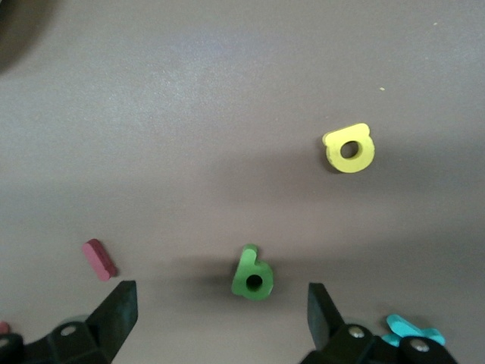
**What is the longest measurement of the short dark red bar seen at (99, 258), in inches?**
1.1 inches

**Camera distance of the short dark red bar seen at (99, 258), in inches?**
7.5 inches

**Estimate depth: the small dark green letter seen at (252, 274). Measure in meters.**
0.187 meters

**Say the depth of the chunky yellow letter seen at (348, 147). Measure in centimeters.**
16.7 centimeters

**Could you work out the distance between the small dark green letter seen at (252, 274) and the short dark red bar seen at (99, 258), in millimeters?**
100 millimeters

